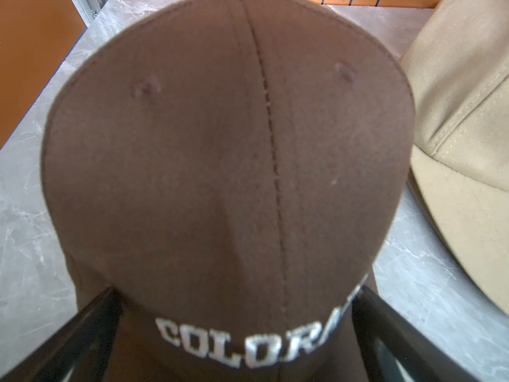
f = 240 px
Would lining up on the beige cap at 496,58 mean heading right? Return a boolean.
true
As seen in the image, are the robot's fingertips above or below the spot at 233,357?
above
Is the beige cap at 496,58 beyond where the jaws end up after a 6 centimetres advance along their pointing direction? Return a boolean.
true
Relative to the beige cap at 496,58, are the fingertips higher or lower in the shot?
lower
